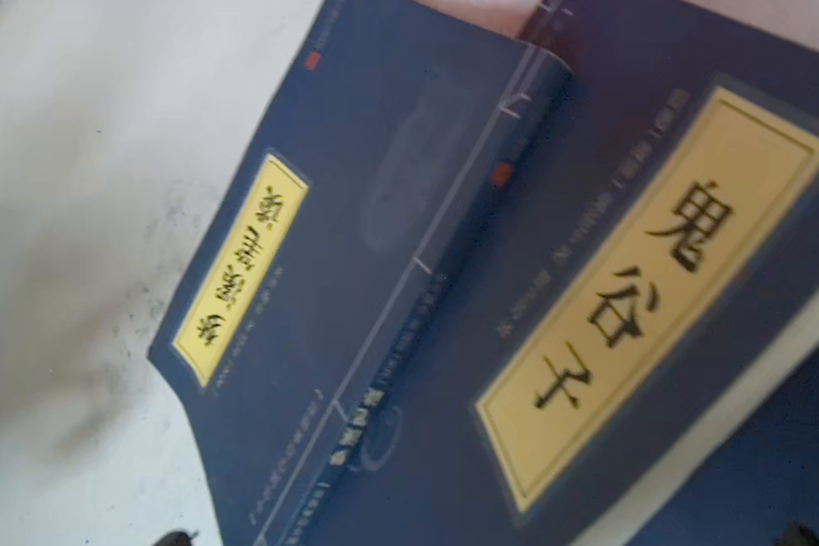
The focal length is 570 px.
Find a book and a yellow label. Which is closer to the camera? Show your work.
Book: at (411, 102), depth ≈ 20.1 cm
Yellow label: at (744, 162), depth ≈ 11.5 cm
Depths: 11.5 < 20.1
Answer: yellow label
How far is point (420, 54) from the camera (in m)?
0.204
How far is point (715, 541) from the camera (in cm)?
12.1
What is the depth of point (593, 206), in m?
0.140
